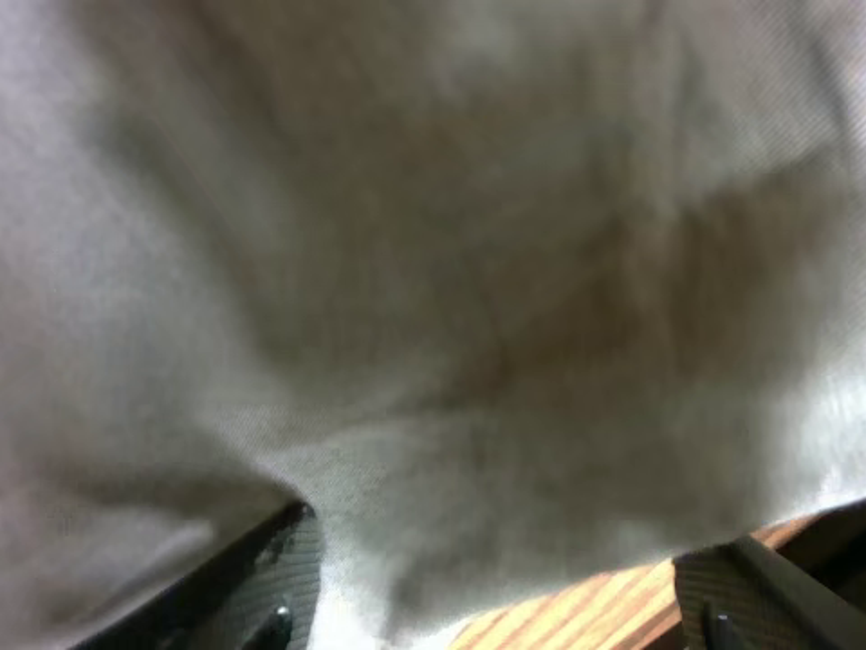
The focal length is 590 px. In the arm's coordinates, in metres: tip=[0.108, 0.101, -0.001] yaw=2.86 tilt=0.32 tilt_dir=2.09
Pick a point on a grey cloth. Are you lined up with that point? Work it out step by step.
Grey cloth: at (520, 273)
Going straight down, the gripper lands at: (485, 500)
Gap right in the image ≈ 0.007 m
Gap up in the image ≈ 0.042 m
Image right, in the arm's axes = (cos(yaw), sin(yaw)) = (cos(2.86), sin(2.86)) = (-0.961, 0.278)
Image up, in the arm's axes = (-sin(yaw), cos(yaw)) = (-0.278, -0.961)
Move = gap right × image right + gap up × image up = 0.007 × (-0.961, 0.278) + 0.042 × (-0.278, -0.961) = (-0.018, -0.038) m
Target = tip + move = (0.108, 0.101) + (-0.018, -0.038) = (0.090, 0.063) m
Distance to move = √((-0.018)² + (-0.038)²) = 0.042 m
Lined up (within 0.02 m)? 0.042 ≥ 0.02, so no
